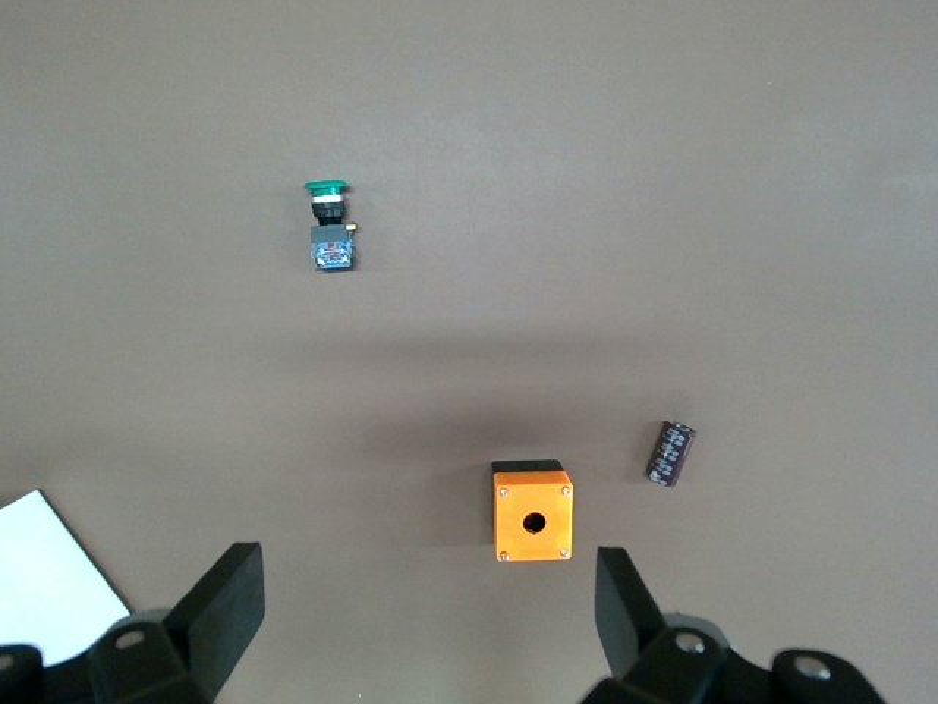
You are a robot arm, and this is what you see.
Depth of the orange box from the viewer?
538mm
Am I right that the orange box is wider than 40mm?
yep
